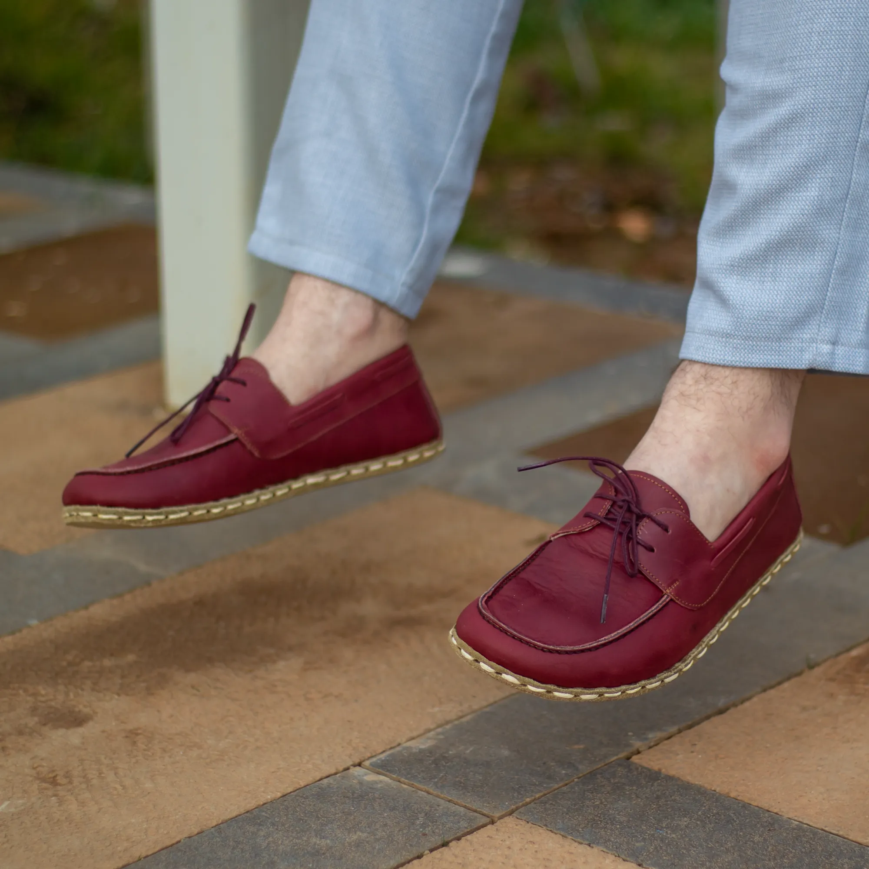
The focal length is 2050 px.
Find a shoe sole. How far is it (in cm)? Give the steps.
Pixel: (250, 498)
Edges: (67, 524), (440, 451)
Apparent size = sqrt((440 - 67)**2 + (524 - 451)**2) = 380 px
Actual size ~ 27.0 cm
Depth = focal length * actual size / apparent size = 2050 * 27.0 / 380 = 145.7 cm
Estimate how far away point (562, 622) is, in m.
1.263
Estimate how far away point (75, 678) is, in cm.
139.5
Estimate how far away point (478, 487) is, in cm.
173.6
